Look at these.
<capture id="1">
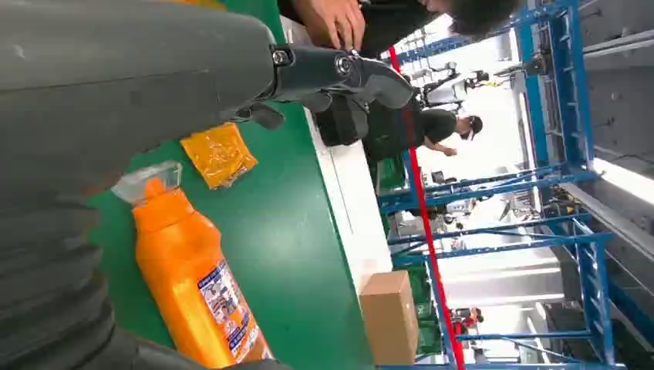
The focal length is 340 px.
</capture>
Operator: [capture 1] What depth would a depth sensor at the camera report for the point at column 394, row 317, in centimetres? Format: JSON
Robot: {"value_cm": 91.5}
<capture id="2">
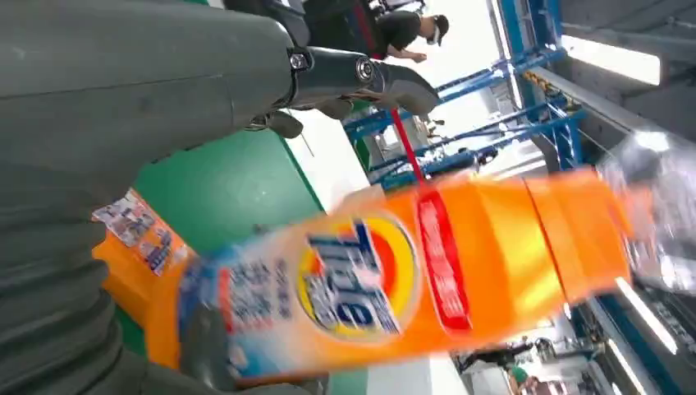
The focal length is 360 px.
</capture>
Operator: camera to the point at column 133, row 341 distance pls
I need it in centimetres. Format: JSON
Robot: {"value_cm": 33.4}
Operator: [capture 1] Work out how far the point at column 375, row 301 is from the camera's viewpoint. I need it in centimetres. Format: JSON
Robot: {"value_cm": 93.2}
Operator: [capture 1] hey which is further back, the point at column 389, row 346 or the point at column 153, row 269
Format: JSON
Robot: {"value": "point at column 389, row 346"}
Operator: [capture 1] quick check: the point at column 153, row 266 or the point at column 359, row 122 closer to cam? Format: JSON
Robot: {"value": "point at column 153, row 266"}
